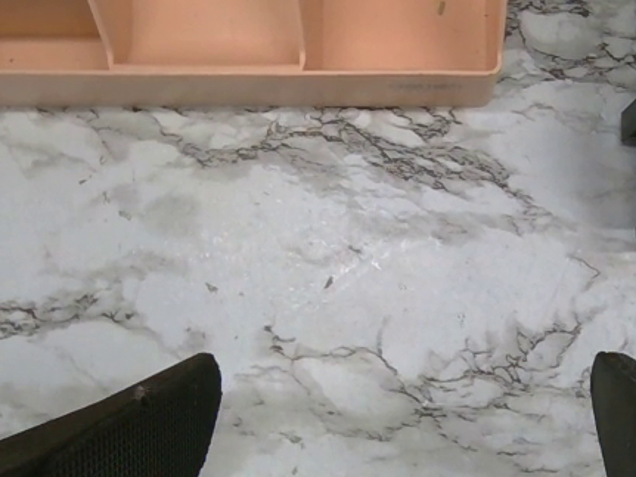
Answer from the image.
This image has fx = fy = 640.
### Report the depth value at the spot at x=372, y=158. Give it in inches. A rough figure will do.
It's roughly 12 inches from the lens.

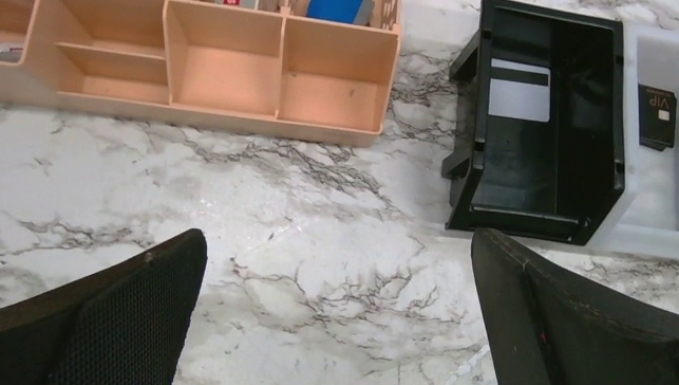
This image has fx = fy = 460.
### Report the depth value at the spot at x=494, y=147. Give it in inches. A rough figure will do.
It's roughly 16 inches from the lens.

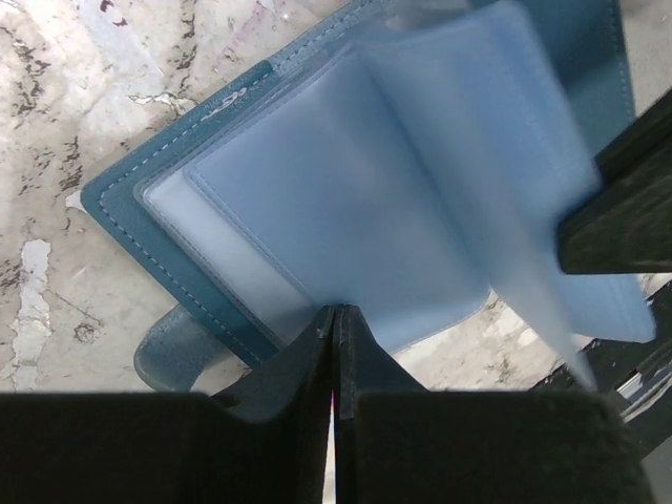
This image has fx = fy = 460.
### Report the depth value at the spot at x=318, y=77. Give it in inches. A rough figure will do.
It's roughly 5 inches from the lens.

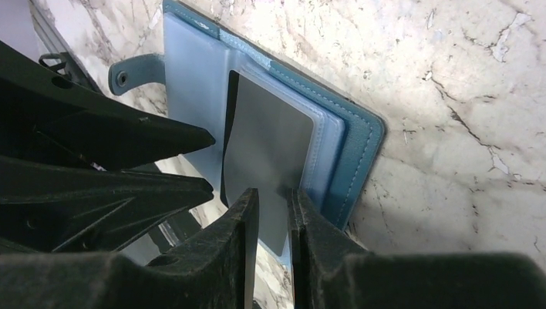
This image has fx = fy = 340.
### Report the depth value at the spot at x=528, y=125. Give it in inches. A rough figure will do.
It's roughly 3 inches from the lens.

